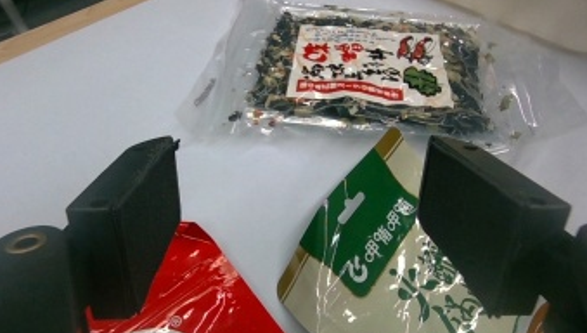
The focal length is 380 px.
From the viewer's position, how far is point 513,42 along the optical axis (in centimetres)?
35.0

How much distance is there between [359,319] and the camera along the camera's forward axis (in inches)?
7.43

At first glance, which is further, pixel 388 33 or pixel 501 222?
pixel 388 33

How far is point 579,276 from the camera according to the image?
0.213 ft

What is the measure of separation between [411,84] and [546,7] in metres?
0.15

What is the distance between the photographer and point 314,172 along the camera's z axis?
253 mm

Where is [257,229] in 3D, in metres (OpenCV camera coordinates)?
(-0.022, 0.038, 0.224)

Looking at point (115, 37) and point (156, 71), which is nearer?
point (156, 71)

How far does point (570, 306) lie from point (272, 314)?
0.15 m

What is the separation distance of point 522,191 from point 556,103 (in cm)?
27.6

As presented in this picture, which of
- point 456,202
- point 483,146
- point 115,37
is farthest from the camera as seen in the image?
point 115,37

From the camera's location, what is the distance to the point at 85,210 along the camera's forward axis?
0.229 ft

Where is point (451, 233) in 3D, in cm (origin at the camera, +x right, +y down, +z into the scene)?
(4.0, 1.7, 9.7)

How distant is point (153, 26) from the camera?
36.5 centimetres

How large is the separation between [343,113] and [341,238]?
3.97 inches

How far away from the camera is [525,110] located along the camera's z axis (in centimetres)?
29.1

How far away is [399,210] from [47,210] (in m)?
0.22

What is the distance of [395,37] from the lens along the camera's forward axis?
1.084 ft

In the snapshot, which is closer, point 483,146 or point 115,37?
point 483,146

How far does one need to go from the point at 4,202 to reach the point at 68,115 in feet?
0.27

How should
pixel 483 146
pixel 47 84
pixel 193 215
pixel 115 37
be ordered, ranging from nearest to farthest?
pixel 193 215
pixel 483 146
pixel 47 84
pixel 115 37

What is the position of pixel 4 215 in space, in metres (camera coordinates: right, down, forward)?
(-0.182, 0.031, 0.226)

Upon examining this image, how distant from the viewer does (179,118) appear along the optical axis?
28.3cm
